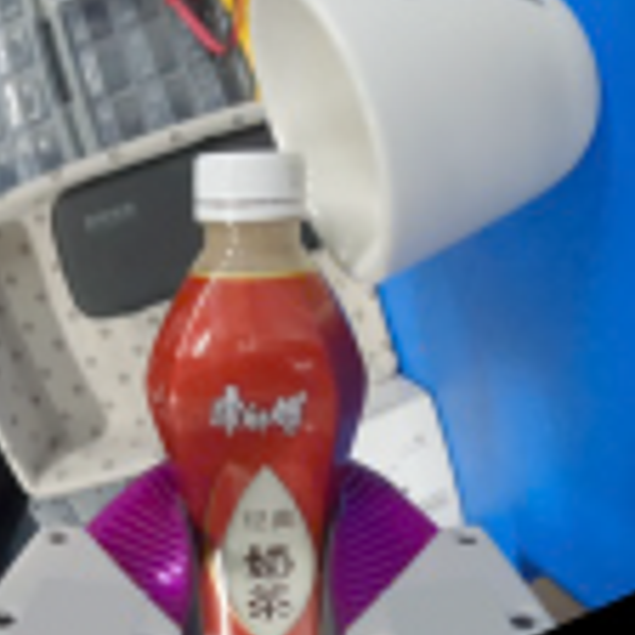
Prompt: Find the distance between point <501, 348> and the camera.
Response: It's roughly 25.1 cm from the lens.

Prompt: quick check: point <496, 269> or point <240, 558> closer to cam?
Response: I'd say point <240, 558>.

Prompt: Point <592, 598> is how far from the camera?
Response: Roughly 21.4 cm from the viewpoint.

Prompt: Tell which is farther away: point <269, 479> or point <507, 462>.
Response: Point <507, 462> is the farther one.

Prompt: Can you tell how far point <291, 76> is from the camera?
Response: 15.2 cm or so.

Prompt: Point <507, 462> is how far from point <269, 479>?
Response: My estimate is 23.2 cm.

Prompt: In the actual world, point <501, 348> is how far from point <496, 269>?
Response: About 4.7 cm, straight-line.

